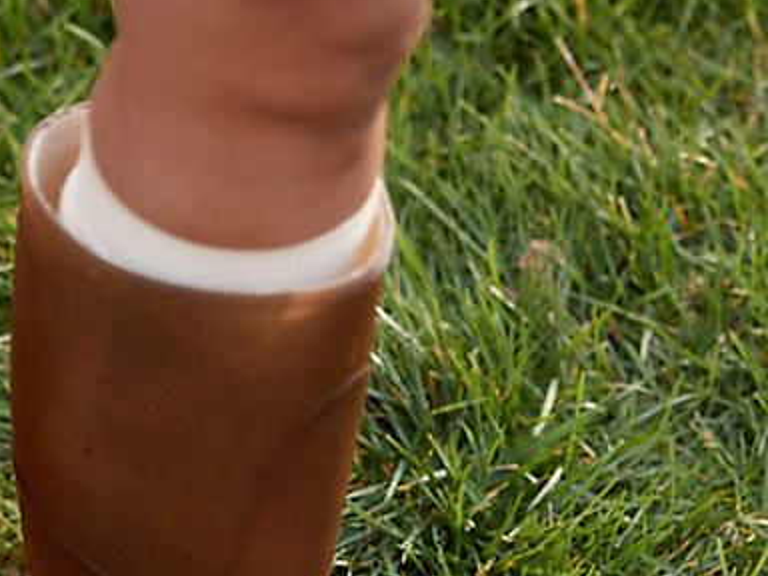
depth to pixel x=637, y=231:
166 centimeters.
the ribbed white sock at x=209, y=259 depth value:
113 centimeters.
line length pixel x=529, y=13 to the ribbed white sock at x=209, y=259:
77 centimeters.
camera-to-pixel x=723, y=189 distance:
169 centimeters.
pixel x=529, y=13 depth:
182 centimeters.
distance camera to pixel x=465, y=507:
153 centimeters.
